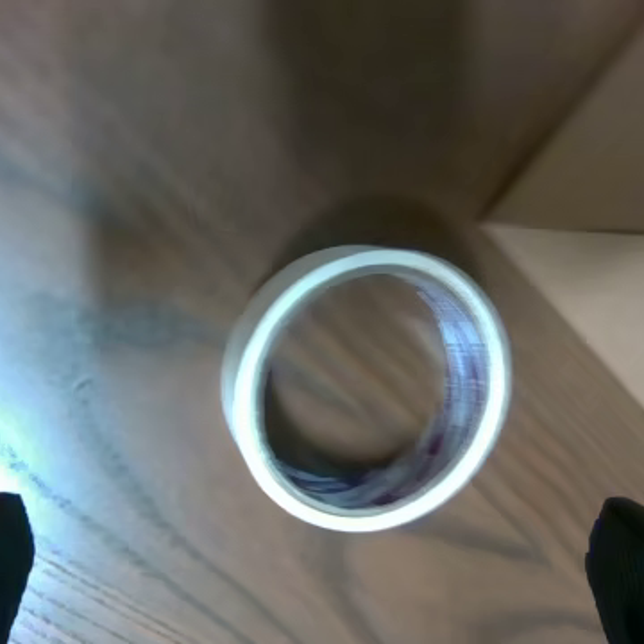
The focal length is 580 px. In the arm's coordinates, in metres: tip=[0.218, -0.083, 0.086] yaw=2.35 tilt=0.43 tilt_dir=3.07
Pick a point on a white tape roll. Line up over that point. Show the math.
White tape roll: at (355, 507)
Spot straight below the gripper: (204, 375)
Error right in the picture ~ 0.048 m
Error up in the picture ~ -0.046 m
Picture right, in the arm's axes = (cos(yaw), sin(yaw)) = (cos(2.35), sin(2.35)) = (-0.703, 0.711)
Picture up, in the arm's axes = (-sin(yaw), cos(yaw)) = (-0.711, -0.703)
Move = error right * picture right + error up * picture up = 0.048 * (-0.703, 0.711) + (-0.046) * (-0.711, -0.703) = (-0.001, 0.066) m
New position = tip + move = (0.218, -0.083) + (-0.001, 0.066) = (0.217, -0.017) m
Distance to move = sqrt((-0.001)**2 + 0.066**2) = 0.066 m
Already lined up (within 0.02 m)? 0.066 >= 0.02, so no
